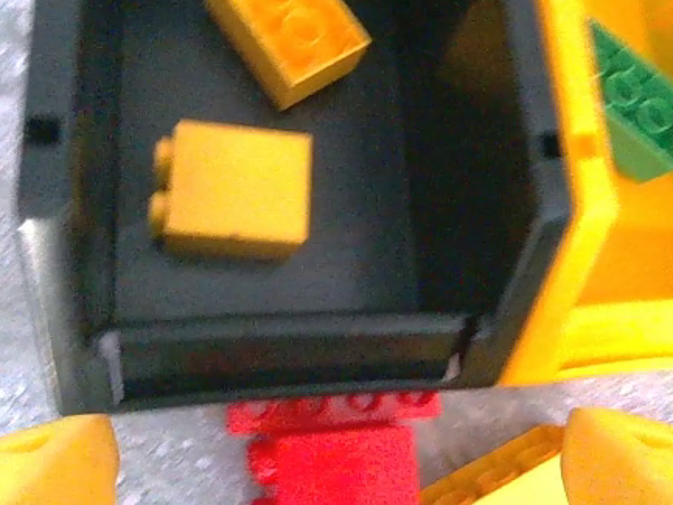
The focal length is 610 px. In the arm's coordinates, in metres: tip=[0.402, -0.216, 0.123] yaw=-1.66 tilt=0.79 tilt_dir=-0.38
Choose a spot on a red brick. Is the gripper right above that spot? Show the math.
Red brick: at (336, 490)
Where the gripper would land: (254, 429)
Offset right in the image ≈ 0.021 m
Offset up in the image ≈ -0.015 m
Image right, in the arm's axes = (cos(yaw), sin(yaw)) = (cos(-1.66), sin(-1.66)) = (-0.089, -0.996)
Image up, in the arm's axes = (-sin(yaw), cos(yaw)) = (0.996, -0.089)
Move = offset right × image right + offset up × image up = 0.021 × (-0.089, -0.996) + (-0.015) × (0.996, -0.089) = (-0.017, -0.020) m
Target = tip + move = (0.402, -0.216) + (-0.017, -0.020) = (0.385, -0.236) m
Distance to move = √((-0.017)² + (-0.020)²) = 0.026 m
Lined up (within 0.02 m)? 0.026 ≥ 0.02, so no
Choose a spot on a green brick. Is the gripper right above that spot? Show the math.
Green brick: at (639, 98)
Where the gripper would land: (254, 429)
Offset right in the image ≈ 0.146 m
Offset up in the image ≈ 0.120 m
Image right, in the arm's axes = (cos(yaw), sin(yaw)) = (cos(-1.66), sin(-1.66)) = (-0.089, -0.996)
Image up, in the arm's axes = (-sin(yaw), cos(yaw)) = (0.996, -0.089)
Move = offset right × image right + offset up × image up = 0.146 × (-0.089, -0.996) + 0.120 × (0.996, -0.089) = (0.107, -0.156) m
Target = tip + move = (0.402, -0.216) + (0.107, -0.156) = (0.509, -0.372) m
Distance to move = √(0.107² + (-0.156)²) = 0.189 m
Lined up (within 0.02 m)? 0.189 ≥ 0.02, so no
